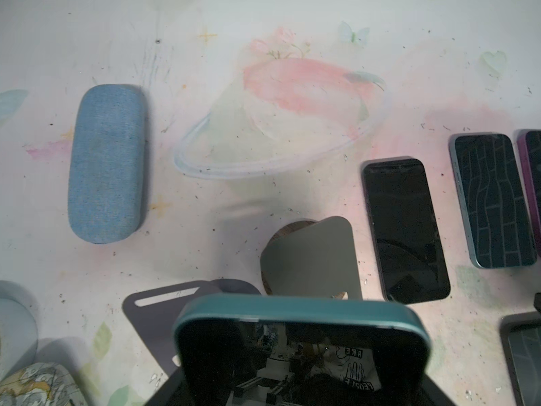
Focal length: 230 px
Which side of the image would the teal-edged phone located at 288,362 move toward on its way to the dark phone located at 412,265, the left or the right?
right
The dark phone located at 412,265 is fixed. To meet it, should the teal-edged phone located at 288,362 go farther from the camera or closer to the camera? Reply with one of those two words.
farther
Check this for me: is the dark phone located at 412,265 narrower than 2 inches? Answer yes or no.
no
